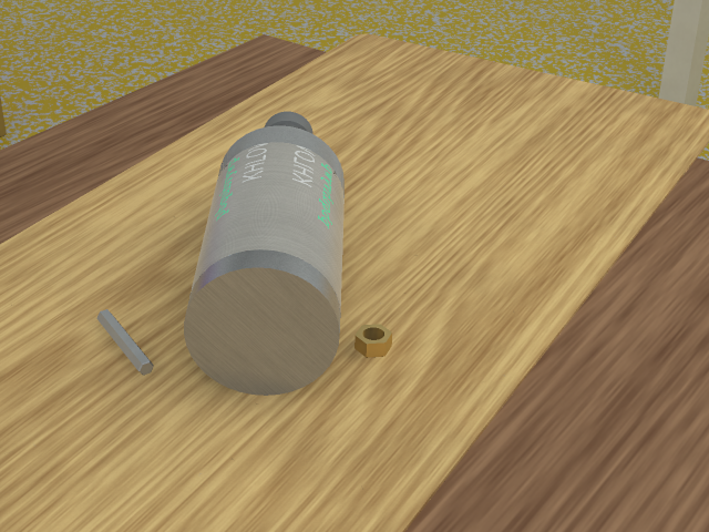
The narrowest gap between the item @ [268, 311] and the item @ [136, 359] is 0.027 meters.
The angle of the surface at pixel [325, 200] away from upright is 42°.
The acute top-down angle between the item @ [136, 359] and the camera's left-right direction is 57°.
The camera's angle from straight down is 58°.
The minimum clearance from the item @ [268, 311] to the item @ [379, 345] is 0.015 meters.
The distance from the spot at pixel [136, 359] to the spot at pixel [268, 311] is 0.079 meters.
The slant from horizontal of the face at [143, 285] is 0°.
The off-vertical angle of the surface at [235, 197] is 60°.
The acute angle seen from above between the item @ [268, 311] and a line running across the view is 90°.
